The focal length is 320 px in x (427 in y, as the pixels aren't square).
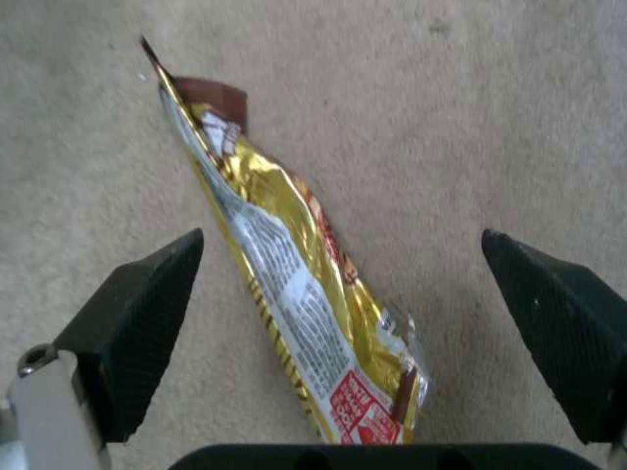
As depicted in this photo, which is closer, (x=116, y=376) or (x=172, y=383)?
(x=116, y=376)

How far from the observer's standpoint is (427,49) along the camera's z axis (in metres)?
0.233

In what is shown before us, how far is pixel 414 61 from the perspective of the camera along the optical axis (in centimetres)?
23.0

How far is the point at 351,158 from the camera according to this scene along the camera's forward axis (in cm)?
20.7

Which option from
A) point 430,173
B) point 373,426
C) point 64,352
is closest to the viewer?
point 64,352

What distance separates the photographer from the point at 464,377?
193 millimetres

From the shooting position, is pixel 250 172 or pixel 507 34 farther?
pixel 507 34

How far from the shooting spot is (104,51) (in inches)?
7.60

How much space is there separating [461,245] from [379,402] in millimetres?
102

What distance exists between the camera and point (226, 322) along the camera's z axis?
0.182 metres

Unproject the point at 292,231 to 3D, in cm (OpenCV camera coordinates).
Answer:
(-1.1, -0.1, 16.7)

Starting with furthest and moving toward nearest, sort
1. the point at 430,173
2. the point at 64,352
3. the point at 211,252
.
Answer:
1. the point at 430,173
2. the point at 211,252
3. the point at 64,352

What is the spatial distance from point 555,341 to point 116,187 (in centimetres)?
20.9

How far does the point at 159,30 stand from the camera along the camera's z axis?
0.197m

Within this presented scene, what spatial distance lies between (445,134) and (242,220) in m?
0.149

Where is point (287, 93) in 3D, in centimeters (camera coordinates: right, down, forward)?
(-1.7, -6.7, 20.3)

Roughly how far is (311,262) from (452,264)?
0.101 m

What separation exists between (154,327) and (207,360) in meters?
0.094

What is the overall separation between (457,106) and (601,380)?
187mm

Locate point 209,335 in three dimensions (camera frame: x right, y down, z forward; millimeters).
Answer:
(-59, 43, 180)

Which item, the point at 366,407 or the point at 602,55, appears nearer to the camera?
the point at 366,407

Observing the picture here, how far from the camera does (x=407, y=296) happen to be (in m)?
0.197

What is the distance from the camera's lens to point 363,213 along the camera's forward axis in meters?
0.202
